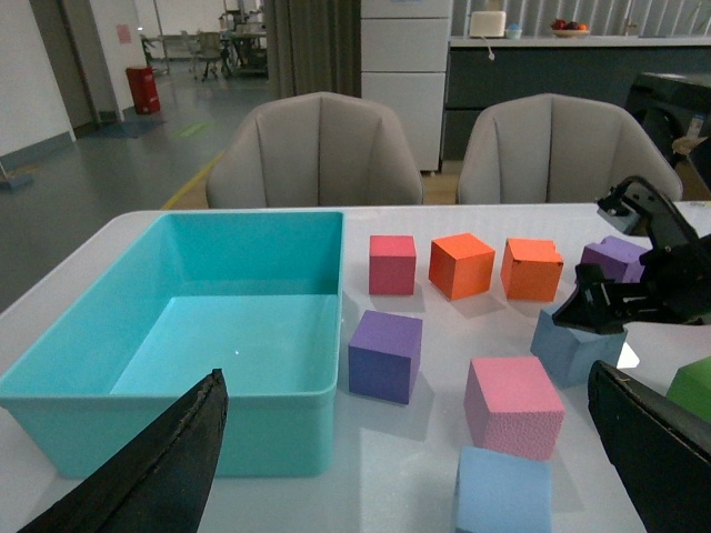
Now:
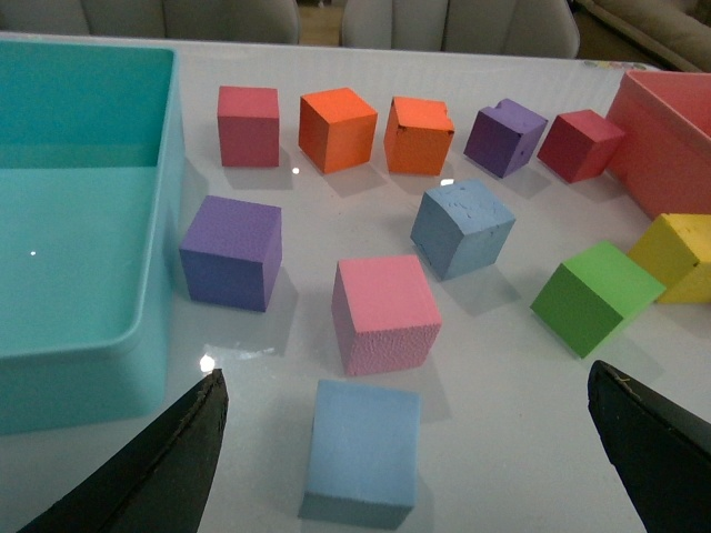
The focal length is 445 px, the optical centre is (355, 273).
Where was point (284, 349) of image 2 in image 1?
[425, 435]
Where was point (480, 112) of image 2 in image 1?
[586, 247]
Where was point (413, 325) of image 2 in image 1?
[539, 410]
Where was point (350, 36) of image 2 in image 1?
[465, 196]
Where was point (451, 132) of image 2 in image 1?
[561, 264]
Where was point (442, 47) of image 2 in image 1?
[547, 200]
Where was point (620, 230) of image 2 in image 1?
out of view
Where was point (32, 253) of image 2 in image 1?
[236, 353]
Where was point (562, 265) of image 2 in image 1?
[681, 371]
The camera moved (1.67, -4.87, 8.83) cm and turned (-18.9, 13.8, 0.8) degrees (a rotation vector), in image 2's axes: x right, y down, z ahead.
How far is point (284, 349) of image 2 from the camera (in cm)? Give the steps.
Same point in image 1: (425, 435)
Lens distortion: small
Corrected for the turn = (425, 435) rotated by (18.9, -13.8, -0.8) degrees = (316, 280)
Shift in y = 280 - 349 = -69 px
Pixels from centre = 280 - 273 = 7 px
Depth = (focal length * move down - pixels from centre * move ahead) / shift = (445 * (-4.87) - 7 * 8.83) / (-69) = (-2167.15 - 61.81) / (-69) = -2228.96 / (-69) = 32.3 cm
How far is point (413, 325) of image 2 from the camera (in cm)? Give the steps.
Same point in image 1: (539, 410)
Lens distortion: small
Corrected for the turn = (539, 410) rotated by (18.9, -13.8, -0.8) degrees = (418, 253)
Shift in y = 253 - 325 = -72 px
Pixels from centre = 253 - 273 = -20 px
Depth = (focal length * move down - pixels from centre * move ahead) / shift = (445 * (-4.87) - (-20) * 8.83) / (-72) = (-2167.15 - (-176.6)) / (-72) = -1990.55 / (-72) = 27.6 cm
